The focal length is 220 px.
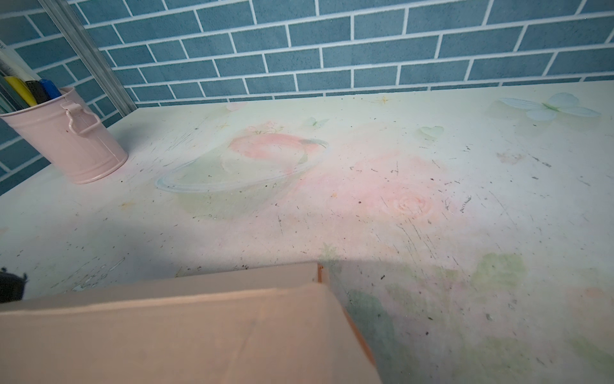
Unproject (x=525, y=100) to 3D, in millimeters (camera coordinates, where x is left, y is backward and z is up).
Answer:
(-370, -370, 158)

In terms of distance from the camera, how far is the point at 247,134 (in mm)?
420

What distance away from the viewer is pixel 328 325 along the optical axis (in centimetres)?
11.0

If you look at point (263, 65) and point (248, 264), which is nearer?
point (248, 264)

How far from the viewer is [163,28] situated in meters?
0.485

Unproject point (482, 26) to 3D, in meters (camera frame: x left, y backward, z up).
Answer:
(-0.299, -0.376, 0.281)

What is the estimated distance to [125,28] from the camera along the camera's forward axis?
502mm

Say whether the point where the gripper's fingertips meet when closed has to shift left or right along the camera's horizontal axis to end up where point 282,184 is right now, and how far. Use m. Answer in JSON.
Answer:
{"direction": "left", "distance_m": 0.040}

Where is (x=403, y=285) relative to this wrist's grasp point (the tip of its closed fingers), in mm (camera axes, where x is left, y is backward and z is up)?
(-80, -93, -20)

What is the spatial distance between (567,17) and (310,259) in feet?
1.792

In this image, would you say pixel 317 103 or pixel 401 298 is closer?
pixel 401 298

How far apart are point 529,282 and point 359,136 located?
26.4cm

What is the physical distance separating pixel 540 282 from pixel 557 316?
26mm

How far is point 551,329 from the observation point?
15.4cm

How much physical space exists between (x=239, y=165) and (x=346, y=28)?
12.72 inches

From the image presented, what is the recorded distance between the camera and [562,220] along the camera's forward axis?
212mm

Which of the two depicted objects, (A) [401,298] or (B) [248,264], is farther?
(B) [248,264]

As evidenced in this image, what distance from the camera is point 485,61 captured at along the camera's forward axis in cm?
40.6

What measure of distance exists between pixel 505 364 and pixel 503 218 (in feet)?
0.436

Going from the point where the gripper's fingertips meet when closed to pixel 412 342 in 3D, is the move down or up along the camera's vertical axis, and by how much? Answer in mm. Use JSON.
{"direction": "down", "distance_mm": 48}

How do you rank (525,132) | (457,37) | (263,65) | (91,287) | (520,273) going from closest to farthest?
(520,273), (91,287), (525,132), (457,37), (263,65)

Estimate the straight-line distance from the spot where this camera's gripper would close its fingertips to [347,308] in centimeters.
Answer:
9.8

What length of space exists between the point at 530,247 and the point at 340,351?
0.204m

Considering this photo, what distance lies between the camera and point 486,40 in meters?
0.386

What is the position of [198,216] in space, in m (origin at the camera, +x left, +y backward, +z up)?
(0.145, -0.282, -0.022)

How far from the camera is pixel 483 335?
157mm

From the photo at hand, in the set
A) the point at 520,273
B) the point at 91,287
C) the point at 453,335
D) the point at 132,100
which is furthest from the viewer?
the point at 132,100
